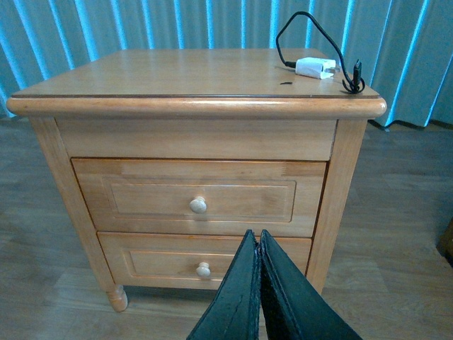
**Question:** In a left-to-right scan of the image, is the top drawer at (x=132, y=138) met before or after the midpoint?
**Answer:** before

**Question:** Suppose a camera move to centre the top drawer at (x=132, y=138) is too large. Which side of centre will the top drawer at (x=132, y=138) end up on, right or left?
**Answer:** right

